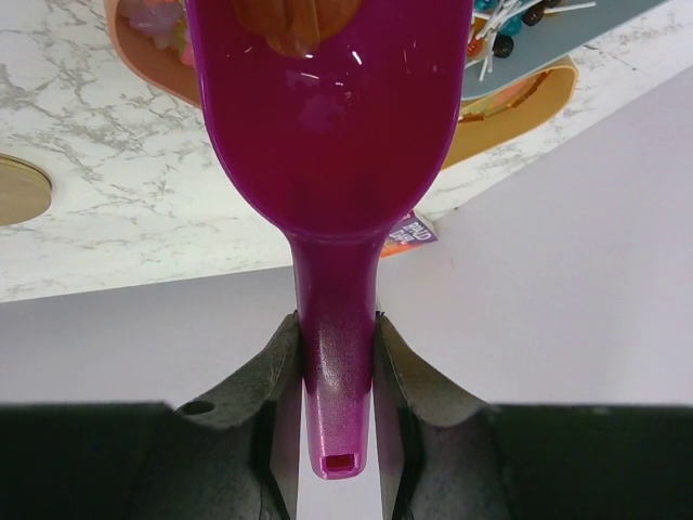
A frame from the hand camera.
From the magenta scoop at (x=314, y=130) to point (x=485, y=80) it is 9 inches.
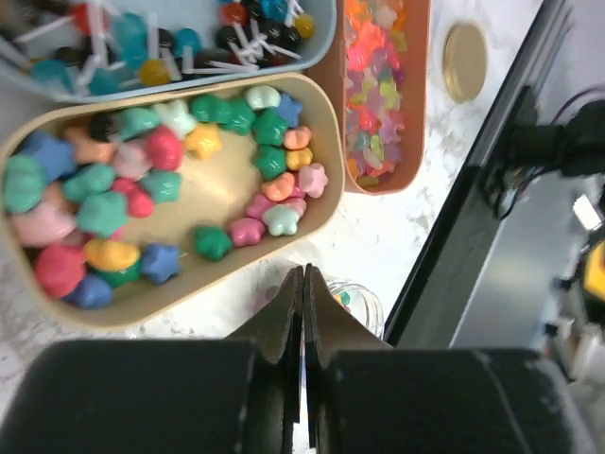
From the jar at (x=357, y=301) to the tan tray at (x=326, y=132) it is 7 inches.
